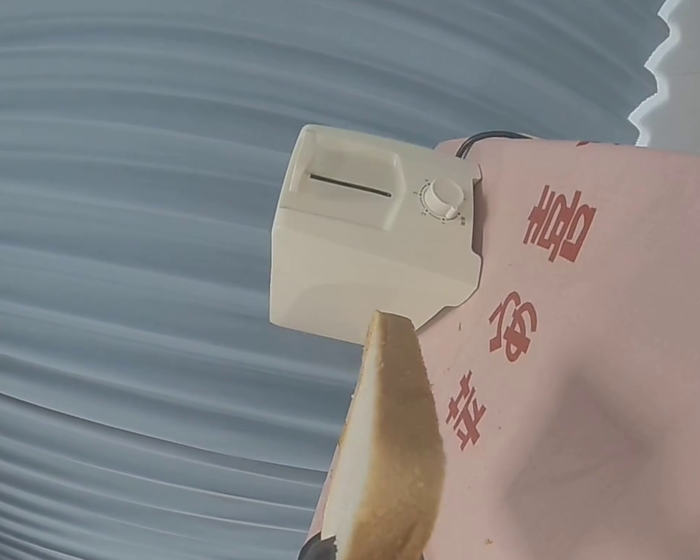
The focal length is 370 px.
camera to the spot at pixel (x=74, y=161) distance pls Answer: 920 mm
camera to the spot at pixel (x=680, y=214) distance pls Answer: 119 mm
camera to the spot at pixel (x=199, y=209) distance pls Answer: 975 mm
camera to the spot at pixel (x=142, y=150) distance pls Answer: 933 mm
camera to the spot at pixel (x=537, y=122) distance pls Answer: 954 mm
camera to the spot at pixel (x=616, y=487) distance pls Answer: 110 mm
